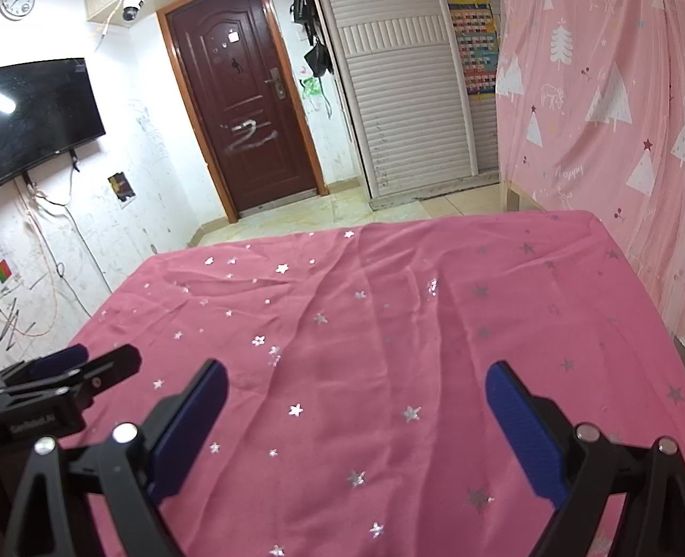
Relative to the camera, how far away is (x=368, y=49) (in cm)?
160.8

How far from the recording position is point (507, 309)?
0.19 m

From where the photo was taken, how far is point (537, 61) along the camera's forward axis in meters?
0.96

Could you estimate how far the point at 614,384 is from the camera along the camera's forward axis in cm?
12.2

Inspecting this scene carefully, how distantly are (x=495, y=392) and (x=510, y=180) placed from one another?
1.66 metres

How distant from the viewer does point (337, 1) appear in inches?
55.96

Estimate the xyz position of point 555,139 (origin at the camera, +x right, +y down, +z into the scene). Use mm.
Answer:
(844, -558, 1024)

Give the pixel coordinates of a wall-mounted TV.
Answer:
[30,121]

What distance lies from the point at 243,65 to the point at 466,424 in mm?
2788

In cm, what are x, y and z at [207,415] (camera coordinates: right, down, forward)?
(-4.3, 4.2, 9.0)

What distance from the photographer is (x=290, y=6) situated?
1.82 m

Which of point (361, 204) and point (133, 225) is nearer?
point (133, 225)

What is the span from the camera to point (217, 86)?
7.240 ft

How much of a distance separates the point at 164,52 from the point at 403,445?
9.792 ft

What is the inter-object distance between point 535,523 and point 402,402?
93 millimetres

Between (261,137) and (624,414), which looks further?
(261,137)

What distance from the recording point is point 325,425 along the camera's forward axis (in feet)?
0.53

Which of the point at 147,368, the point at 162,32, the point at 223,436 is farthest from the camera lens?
the point at 162,32
